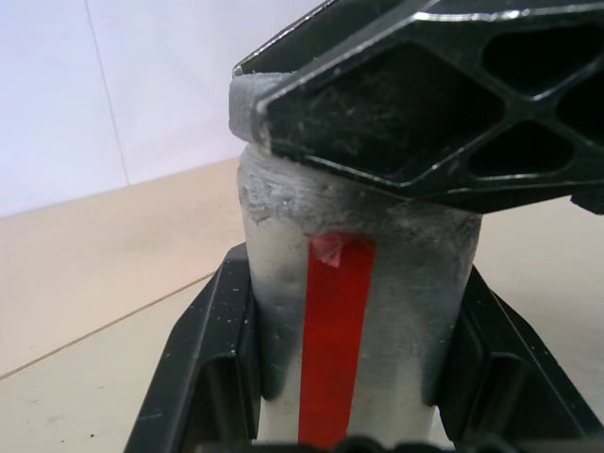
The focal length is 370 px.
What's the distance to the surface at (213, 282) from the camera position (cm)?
From the viewpoint of this photo, the surface at (213, 282) is 7.5cm away.
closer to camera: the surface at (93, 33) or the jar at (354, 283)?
Between the jar at (354, 283) and the surface at (93, 33), the nearer to the camera turns out to be the jar at (354, 283).
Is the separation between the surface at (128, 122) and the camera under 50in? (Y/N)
Y.
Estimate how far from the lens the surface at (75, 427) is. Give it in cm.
The distance between the lens and the surface at (75, 427) is 19.4cm.
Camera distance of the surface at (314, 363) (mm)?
In this image, the depth of the surface at (314, 363) is roughly 62mm.
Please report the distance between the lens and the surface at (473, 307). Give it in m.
The surface at (473, 307) is at a depth of 0.066m.
